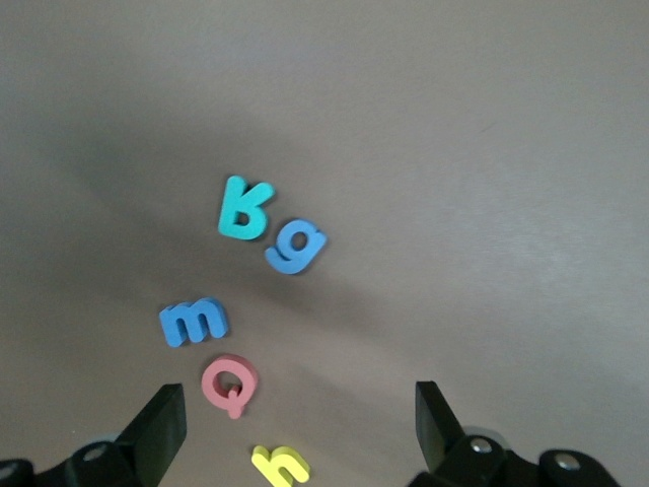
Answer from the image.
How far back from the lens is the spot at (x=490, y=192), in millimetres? 221 mm or so.
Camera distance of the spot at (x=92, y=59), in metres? Depth: 0.221 m.
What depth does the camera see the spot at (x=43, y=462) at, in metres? That's 0.261 m.
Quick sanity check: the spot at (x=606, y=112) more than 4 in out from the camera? yes
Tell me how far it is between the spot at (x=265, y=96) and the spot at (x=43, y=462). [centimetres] Close to 27.9 cm.
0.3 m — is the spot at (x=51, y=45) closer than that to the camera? yes
